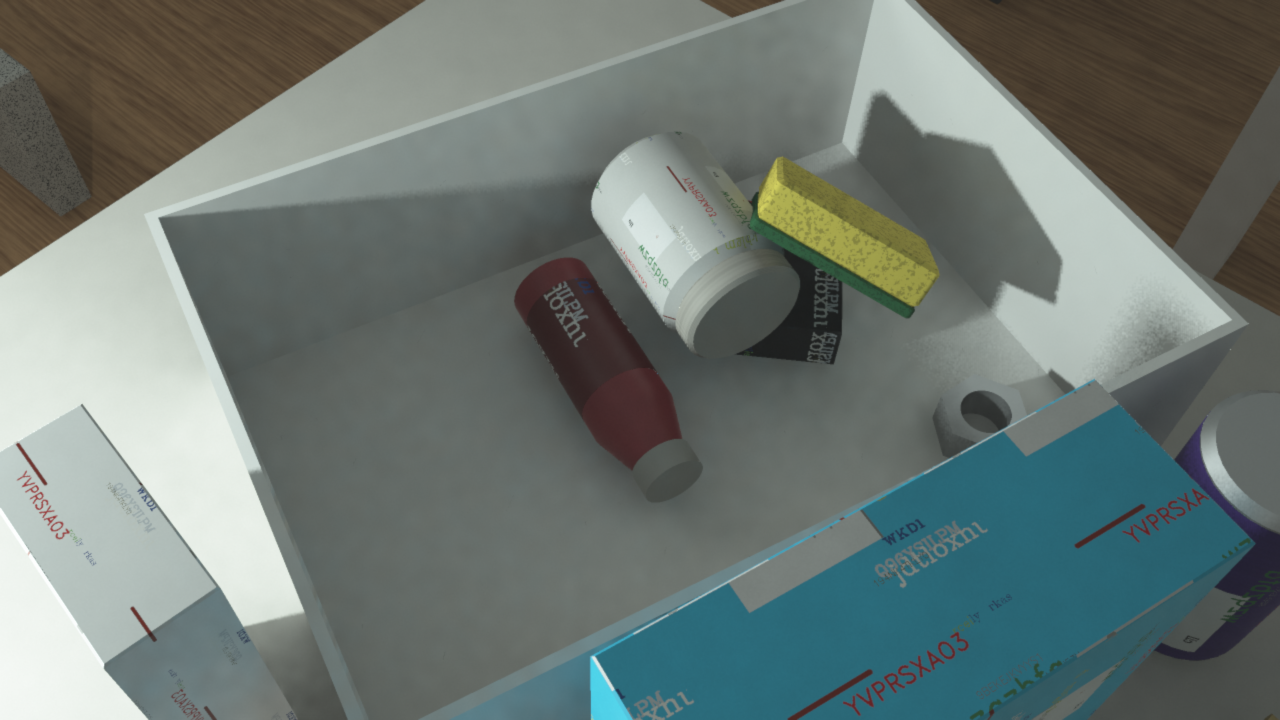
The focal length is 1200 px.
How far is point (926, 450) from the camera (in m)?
0.59
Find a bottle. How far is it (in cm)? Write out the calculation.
Location: (607, 376)
Edges: (536, 268), (682, 492)
Span in pixels = √((682 - 536)² + (492 - 268)²) = 267 px
Physical span ≈ 13.4 cm
Depth = focal length × physical span / span in pixels = 1200 × 13.4 / 267 = 60.2 cm
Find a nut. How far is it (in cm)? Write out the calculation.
Location: (974, 401)
Edges: (936, 430), (1013, 388)
Span in pixels = √((1013 - 936)² + (430 - 388)²) = 88 px
Physical span ≈ 4.3 cm
Depth = focal length × physical span / span in pixels = 1200 × 4.3 / 88 = 58.6 cm
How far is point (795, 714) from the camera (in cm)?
28.1
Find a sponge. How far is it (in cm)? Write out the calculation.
Location: (843, 237)
Edges: (759, 188), (930, 288)
Span in pixels = √((930 - 759)² + (288 - 188)²) = 198 px
Physical span ≈ 9.0 cm
Depth = focal length × physical span / span in pixels = 1200 × 9.0 / 198 = 54.5 cm
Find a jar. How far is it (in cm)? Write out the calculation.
Location: (693, 245)
Edges: (623, 150), (763, 338)
Span in pixels = √((763 - 623)² + (338 - 150)²) = 234 px
Physical span ≈ 11.2 cm
Depth = focal length × physical span / span in pixels = 1200 × 11.2 / 234 = 57.4 cm
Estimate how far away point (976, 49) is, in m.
2.15
